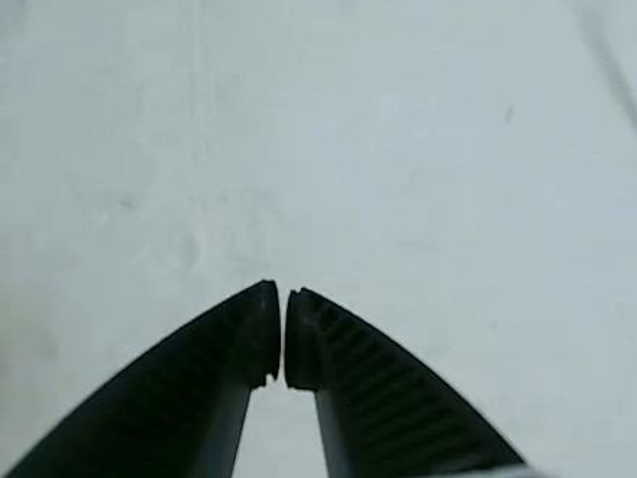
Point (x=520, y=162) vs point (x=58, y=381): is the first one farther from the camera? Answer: Yes
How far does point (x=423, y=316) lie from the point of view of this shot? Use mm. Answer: 285
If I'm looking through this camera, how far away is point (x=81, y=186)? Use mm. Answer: 278
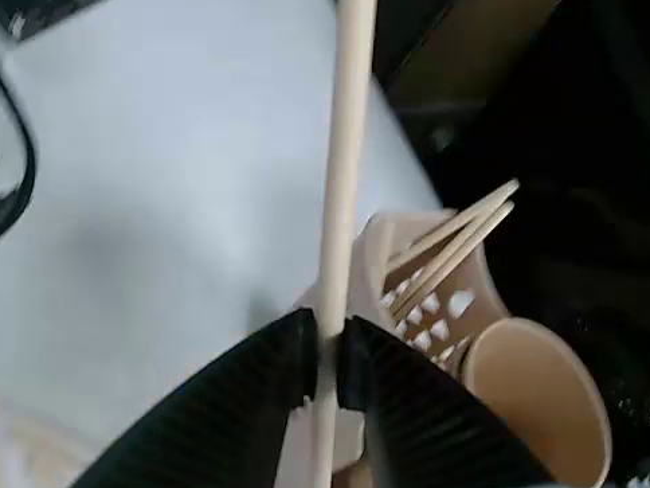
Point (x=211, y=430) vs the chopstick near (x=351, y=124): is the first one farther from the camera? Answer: No
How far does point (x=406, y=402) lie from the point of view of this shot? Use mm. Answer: 104
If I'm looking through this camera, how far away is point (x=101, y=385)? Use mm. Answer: 356
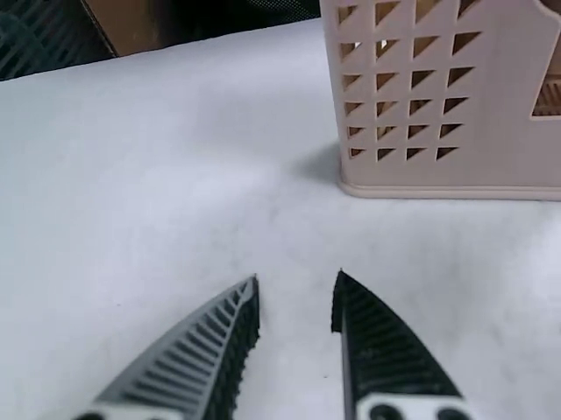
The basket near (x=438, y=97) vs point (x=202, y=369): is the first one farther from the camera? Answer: Yes
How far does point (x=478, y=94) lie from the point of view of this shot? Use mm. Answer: 154
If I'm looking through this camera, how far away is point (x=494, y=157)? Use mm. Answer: 179
